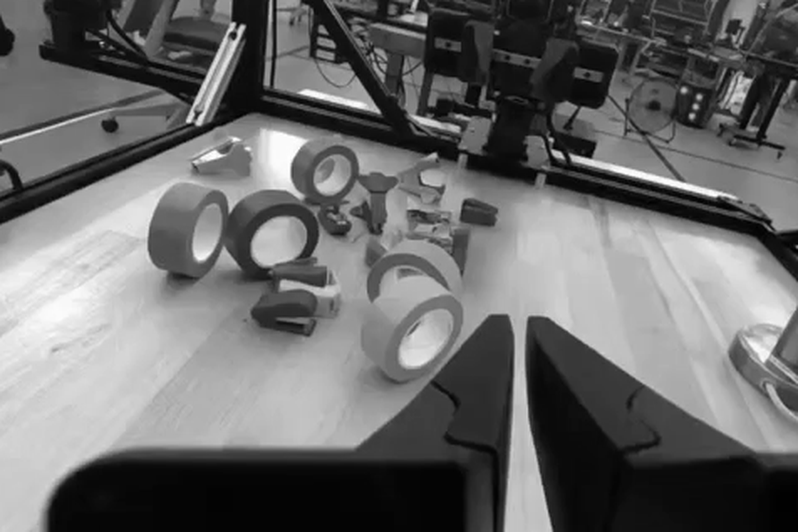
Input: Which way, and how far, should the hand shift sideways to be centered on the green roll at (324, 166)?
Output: Left: 151 millimetres
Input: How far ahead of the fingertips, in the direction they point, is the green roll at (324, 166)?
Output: About 412 millimetres
